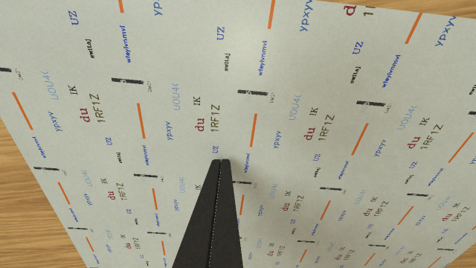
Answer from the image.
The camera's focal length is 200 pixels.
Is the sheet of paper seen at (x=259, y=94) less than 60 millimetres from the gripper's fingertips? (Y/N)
Y

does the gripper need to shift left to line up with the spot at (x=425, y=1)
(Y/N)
N

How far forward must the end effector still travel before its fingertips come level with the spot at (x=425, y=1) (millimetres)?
About 5 millimetres, forward only.

